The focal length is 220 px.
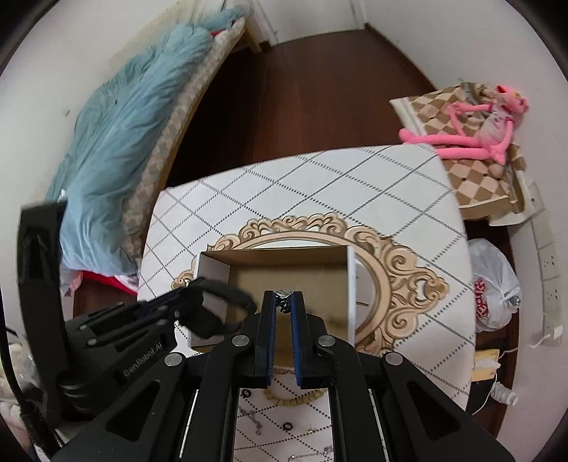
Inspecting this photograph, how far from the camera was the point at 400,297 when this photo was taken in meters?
0.226

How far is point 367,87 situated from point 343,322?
1256 millimetres

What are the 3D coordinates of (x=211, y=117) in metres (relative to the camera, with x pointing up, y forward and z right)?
(0.845, 1.273, -0.484)

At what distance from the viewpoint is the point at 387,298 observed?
0.760 ft

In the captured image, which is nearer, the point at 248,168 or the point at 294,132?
the point at 248,168

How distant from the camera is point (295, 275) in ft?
0.906

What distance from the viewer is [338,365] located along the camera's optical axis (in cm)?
6.2

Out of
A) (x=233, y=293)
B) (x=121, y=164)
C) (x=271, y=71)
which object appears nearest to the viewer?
(x=233, y=293)

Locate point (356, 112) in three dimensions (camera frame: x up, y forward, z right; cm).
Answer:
(63.4, 90.3, 36.4)

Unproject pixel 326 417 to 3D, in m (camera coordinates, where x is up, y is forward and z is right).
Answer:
(-0.219, 0.204, 0.054)

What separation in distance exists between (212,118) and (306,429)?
1598mm

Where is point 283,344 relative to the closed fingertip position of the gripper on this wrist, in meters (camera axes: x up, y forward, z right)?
(-0.083, 0.107, 0.000)

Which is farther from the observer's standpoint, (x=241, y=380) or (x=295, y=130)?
(x=295, y=130)

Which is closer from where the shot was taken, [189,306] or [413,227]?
[189,306]

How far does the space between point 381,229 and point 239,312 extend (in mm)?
218

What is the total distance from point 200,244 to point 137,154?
385 millimetres

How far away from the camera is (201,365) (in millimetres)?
65

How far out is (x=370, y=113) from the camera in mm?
875

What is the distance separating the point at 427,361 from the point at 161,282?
0.435 metres

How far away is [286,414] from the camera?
0.220 metres

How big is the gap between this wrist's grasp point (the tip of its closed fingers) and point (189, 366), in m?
0.075

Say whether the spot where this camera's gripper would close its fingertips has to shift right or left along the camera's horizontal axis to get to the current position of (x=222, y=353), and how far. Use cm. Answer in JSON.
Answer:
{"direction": "left", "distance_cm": 2.2}

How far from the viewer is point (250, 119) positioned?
1.120 meters

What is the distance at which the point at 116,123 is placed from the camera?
483mm

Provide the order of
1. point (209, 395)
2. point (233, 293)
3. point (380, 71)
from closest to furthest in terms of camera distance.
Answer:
point (209, 395)
point (233, 293)
point (380, 71)

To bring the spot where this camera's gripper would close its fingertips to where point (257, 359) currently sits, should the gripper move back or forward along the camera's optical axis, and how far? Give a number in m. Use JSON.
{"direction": "back", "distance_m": 0.059}

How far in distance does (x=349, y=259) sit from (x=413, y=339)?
13.5cm
